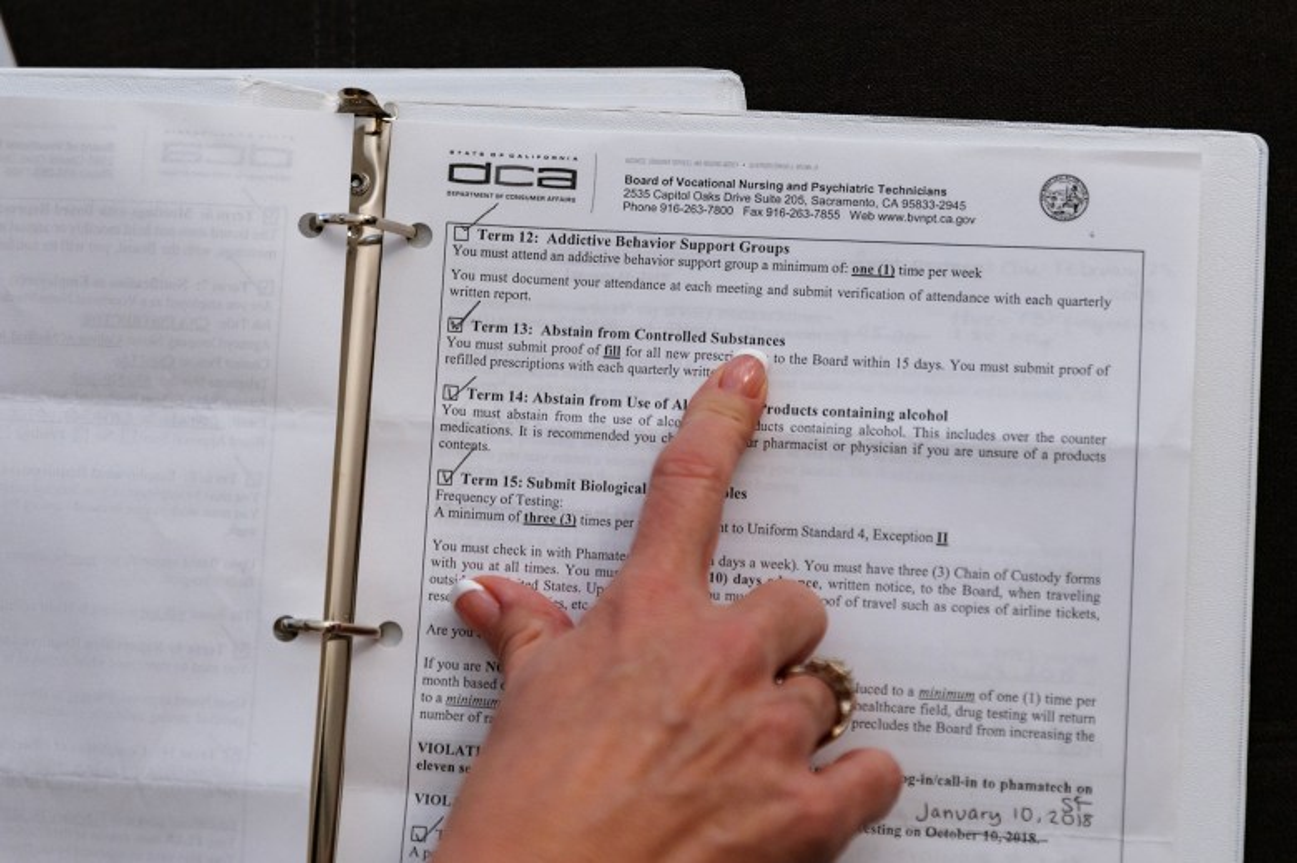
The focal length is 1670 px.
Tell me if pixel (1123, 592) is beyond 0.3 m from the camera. Yes.
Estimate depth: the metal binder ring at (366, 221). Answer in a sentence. It's 0.425 m away.
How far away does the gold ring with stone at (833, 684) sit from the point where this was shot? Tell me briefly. Around 0.402 m.
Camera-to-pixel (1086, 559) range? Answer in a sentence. I'd estimate 0.418 m.
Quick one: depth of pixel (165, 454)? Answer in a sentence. I'd say 0.427 m.
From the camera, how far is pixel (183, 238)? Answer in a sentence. It's about 0.430 m away.
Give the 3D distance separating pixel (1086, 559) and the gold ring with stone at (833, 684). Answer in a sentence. I get 0.073 m.
